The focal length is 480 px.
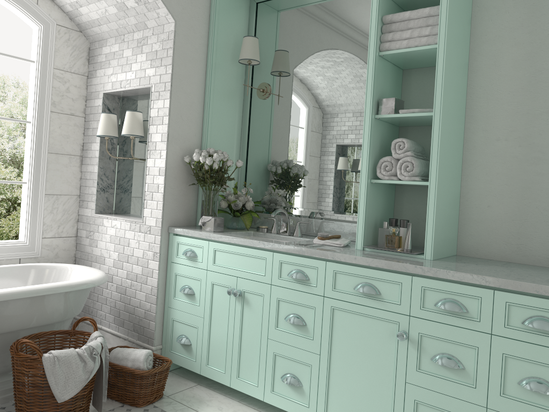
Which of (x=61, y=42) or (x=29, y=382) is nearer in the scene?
(x=29, y=382)

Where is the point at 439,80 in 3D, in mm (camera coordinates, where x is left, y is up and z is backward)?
(-960, 614, -2758)

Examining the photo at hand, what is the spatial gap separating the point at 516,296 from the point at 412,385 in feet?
2.39

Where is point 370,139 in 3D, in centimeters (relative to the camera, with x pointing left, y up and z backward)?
(-61, 29, -303)

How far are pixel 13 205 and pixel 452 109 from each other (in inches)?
333

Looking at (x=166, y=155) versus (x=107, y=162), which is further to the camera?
(x=107, y=162)

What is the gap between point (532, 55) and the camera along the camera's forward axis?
113 inches

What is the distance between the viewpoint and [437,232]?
278 cm

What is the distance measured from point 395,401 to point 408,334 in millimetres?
372

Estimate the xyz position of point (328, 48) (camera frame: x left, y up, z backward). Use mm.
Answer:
(-430, 1090, -3755)

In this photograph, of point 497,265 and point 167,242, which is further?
point 167,242

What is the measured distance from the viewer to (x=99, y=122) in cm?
410

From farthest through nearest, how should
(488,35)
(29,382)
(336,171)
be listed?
(336,171), (488,35), (29,382)

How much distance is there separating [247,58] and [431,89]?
1.50 metres

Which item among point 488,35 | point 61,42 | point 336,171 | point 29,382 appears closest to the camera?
point 29,382

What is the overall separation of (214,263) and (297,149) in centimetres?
116

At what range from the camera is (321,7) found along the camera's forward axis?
3817mm

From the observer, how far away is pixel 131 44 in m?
4.04

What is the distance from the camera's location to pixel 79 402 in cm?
279

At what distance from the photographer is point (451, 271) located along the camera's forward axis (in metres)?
2.39

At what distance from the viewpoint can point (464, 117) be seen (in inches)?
121

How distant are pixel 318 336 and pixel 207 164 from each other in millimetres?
1508

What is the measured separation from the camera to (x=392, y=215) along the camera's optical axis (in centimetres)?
335
